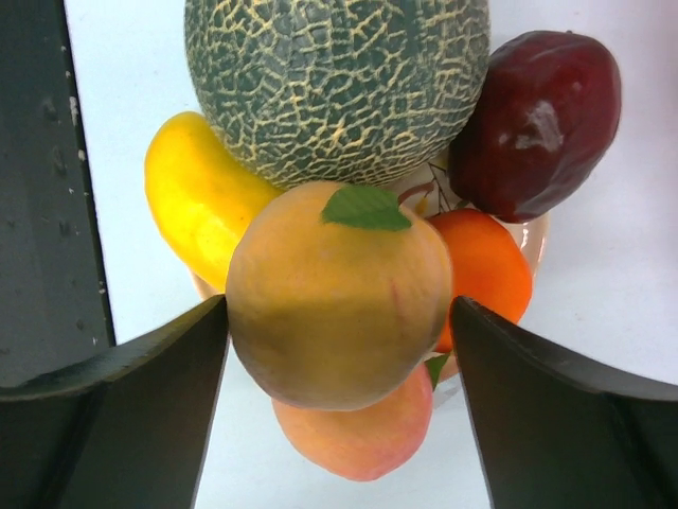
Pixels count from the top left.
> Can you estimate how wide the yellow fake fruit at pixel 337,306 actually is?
Close to 7.2 cm.
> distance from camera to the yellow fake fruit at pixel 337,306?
Estimated at 12.1 cm.
